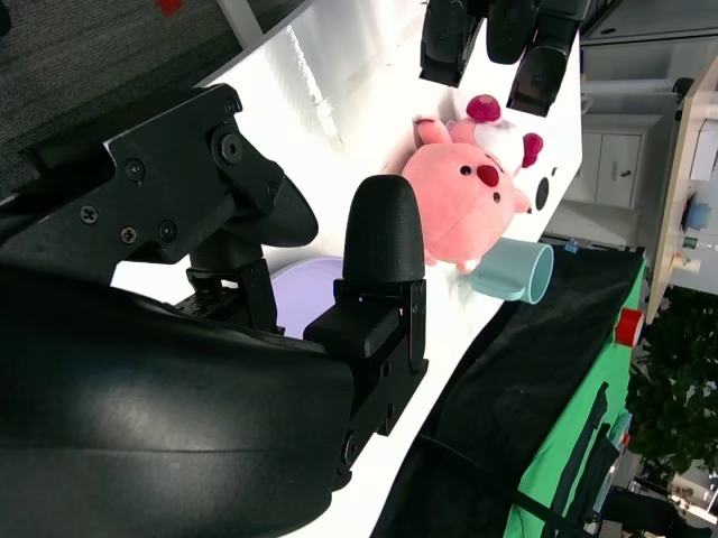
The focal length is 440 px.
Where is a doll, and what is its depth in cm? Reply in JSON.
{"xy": [460, 202], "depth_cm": 41.4}
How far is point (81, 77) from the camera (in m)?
0.79
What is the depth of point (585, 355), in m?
1.02
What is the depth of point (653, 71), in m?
2.06
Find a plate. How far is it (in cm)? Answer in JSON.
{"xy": [304, 294], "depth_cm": 37.6}
